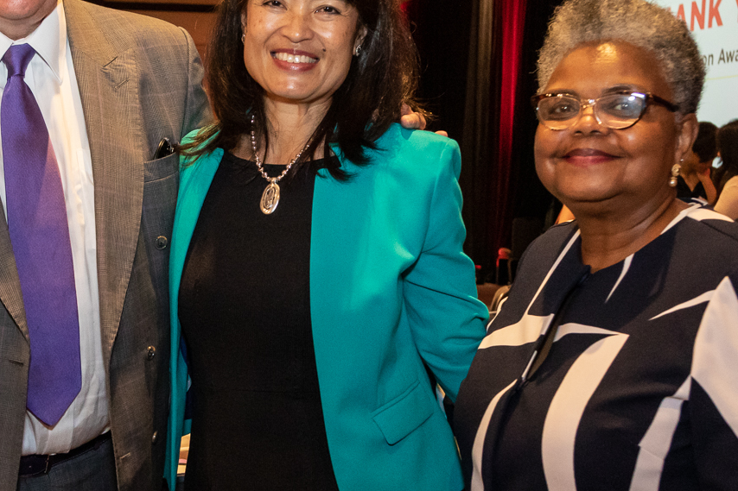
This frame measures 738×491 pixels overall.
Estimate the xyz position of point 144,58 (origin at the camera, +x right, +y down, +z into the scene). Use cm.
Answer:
(-39, -33, 200)

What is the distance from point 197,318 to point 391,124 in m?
0.44

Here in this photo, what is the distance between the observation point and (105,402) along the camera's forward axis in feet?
5.80

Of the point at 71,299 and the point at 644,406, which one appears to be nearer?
the point at 644,406

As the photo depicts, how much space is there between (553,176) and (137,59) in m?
0.80

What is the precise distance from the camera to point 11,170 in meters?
1.73

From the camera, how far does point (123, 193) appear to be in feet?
5.85

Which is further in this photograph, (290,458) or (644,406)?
(290,458)

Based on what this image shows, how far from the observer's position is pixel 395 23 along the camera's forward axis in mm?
1848

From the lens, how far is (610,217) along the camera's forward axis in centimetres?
156

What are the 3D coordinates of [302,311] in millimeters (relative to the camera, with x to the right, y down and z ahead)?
(-99, 98, 1702)

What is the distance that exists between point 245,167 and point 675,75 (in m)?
0.66

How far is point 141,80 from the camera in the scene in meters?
1.97

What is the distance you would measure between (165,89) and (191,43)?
0.68 feet

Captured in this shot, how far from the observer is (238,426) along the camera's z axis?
5.61 ft

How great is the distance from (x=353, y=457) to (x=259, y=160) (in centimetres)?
51

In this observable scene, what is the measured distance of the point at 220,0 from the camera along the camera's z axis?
1.89 meters

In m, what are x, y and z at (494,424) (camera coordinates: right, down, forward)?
(0.16, 0.24, 1.56)

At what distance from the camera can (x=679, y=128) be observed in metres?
1.59

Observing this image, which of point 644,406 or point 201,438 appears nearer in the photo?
point 644,406

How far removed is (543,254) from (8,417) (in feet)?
2.73
